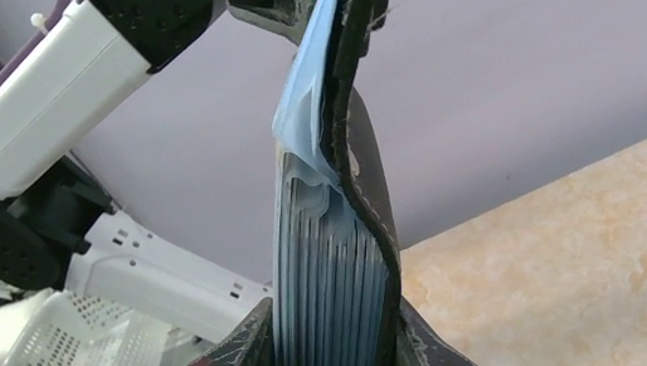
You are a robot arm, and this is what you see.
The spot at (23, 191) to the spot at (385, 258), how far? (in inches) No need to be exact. ~15 inches
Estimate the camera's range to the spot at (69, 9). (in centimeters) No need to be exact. ~31 centimeters
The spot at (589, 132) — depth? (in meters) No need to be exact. ~0.72 meters
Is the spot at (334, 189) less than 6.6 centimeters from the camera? no
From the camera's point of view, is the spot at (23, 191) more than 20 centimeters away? yes
